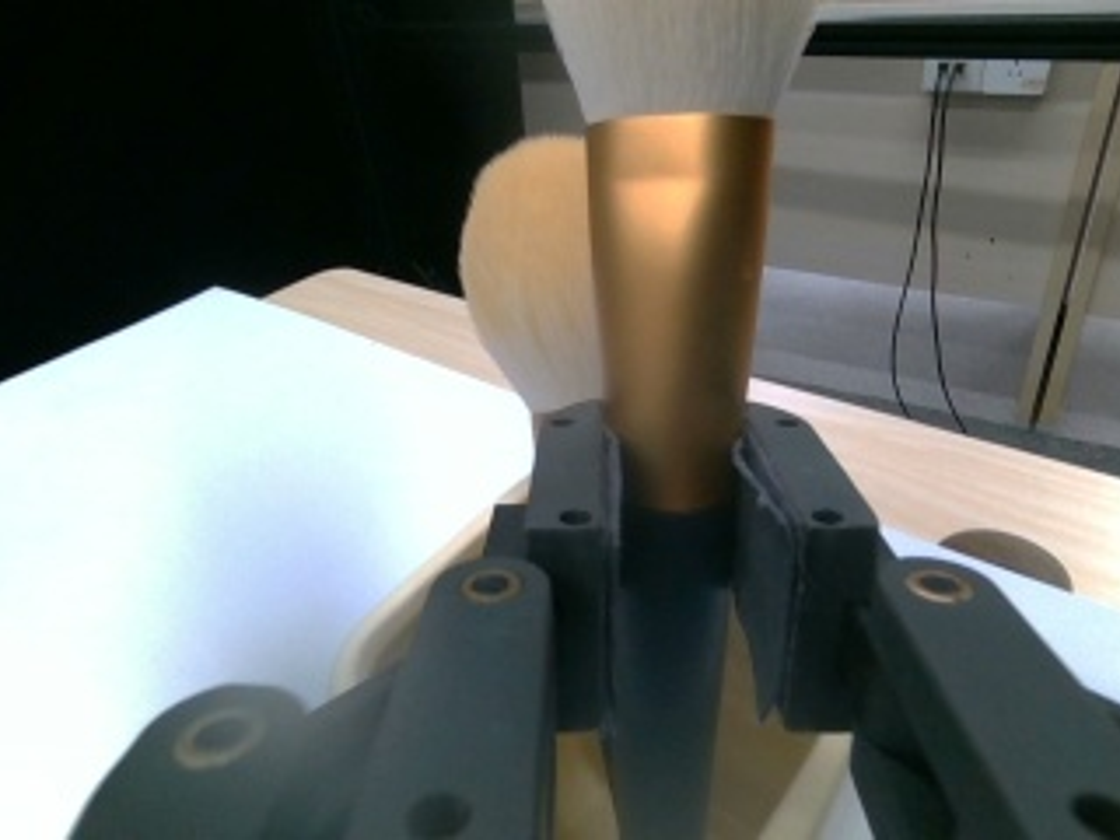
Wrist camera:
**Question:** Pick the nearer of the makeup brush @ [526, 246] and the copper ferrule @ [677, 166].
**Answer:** the copper ferrule

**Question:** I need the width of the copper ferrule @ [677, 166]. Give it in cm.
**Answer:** ~1.8 cm

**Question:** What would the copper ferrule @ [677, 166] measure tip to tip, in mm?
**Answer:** ~46 mm

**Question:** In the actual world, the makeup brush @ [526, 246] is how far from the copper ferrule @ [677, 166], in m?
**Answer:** ~0.042 m

